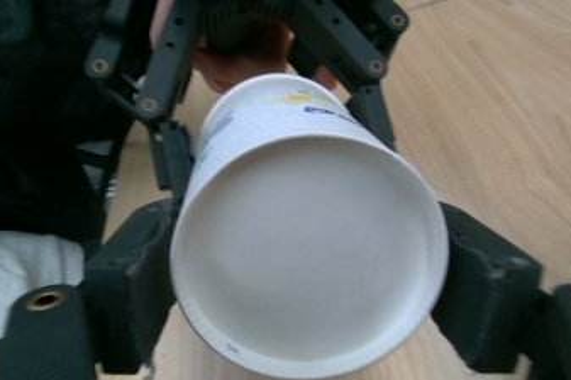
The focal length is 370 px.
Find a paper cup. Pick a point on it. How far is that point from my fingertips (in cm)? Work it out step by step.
Where the fingertips would meet: pixel (292, 224), depth ≈ 11.2 cm
Paper cup: pixel (310, 250), depth ≈ 7.3 cm
Forward = object depth - fingertip depth = 7.3 - 11.2 = -3.9 cm
Right of the fingertips ≈ 0.1 cm
Down from the fingertips ≈ 0.3 cm
Straight-line distance = sqrt(forward^2 + right^2 + down^2) = sqrt((-3.9)^2 + 0.1^2 + 0.3^2) = 3.9 cm
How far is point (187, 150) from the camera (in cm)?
13.3
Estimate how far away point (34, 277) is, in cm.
30.9
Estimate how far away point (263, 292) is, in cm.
7.6
